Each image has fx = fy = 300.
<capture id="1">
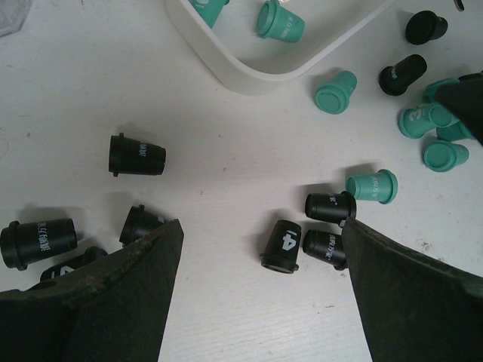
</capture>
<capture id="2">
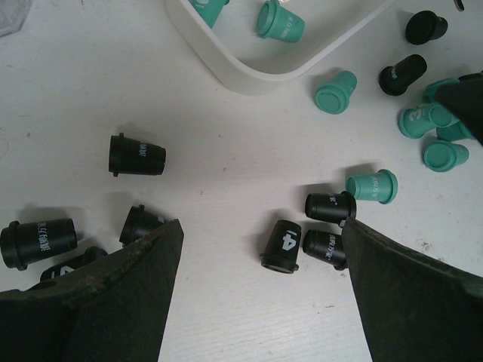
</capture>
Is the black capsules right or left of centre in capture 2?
Left.
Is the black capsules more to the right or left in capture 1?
Left.
